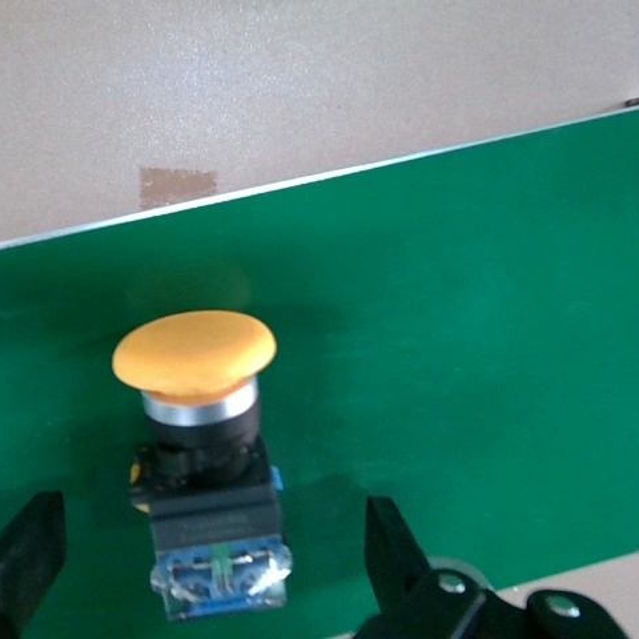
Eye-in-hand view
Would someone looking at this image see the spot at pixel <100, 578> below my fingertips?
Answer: yes
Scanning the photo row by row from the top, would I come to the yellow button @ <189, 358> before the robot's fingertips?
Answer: yes
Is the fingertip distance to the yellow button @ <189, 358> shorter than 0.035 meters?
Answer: no
